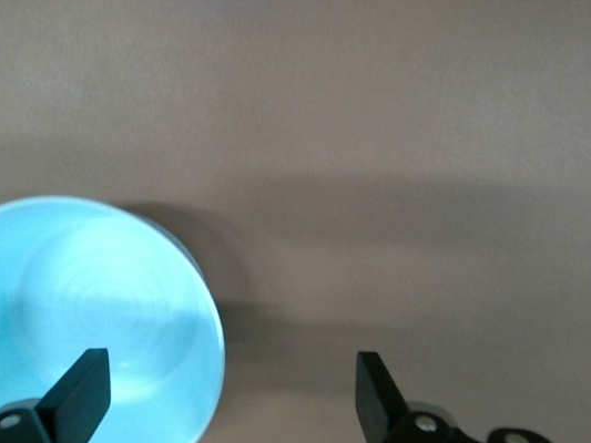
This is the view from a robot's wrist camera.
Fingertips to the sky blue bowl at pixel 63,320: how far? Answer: I estimate 92 mm.
